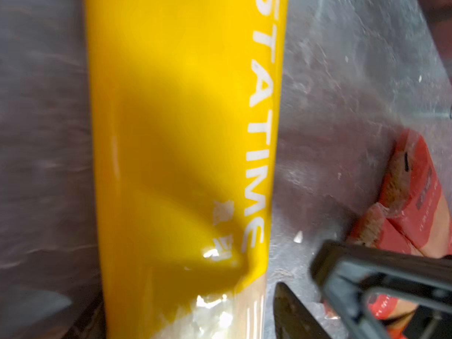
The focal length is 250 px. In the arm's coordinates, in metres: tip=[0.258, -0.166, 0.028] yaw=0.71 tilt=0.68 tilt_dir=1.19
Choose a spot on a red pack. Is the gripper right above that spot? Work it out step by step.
Red pack: pixel (411, 197)
Where the gripper would land: (193, 300)
Gap right in the picture: about 0.237 m
Gap up in the picture: about -0.007 m, after correcting for the viewing angle (in raw pixels, the point is above the landing spot)
Picture right, in the arm's axes = (cos(yaw), sin(yaw)) = (cos(0.71), sin(0.71)) = (0.758, 0.652)
Picture up, in the arm's axes = (-sin(yaw), cos(yaw)) = (-0.652, 0.758)
Move = gap right * picture right + gap up * picture up = 0.237 * (0.758, 0.652) + (-0.007) * (-0.652, 0.758) = (0.184, 0.149) m
Target = tip + move = (0.258, -0.166) + (0.184, 0.149) = (0.442, -0.017) m
Length of the move = sqrt(0.184^2 + 0.149^2) = 0.237 m
Lined up (within 0.02 m)? 0.237 >= 0.02, so no
